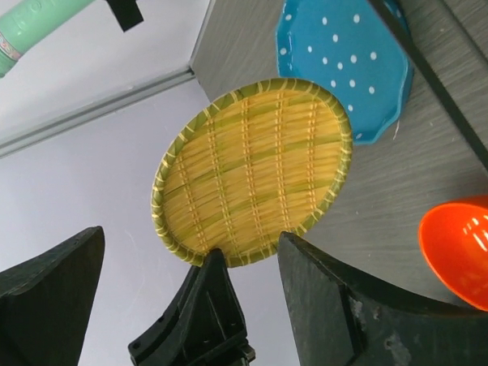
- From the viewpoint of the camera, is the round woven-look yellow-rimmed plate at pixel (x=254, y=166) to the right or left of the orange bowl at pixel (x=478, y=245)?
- left
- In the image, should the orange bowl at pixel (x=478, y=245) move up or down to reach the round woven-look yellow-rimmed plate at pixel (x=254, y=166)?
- up
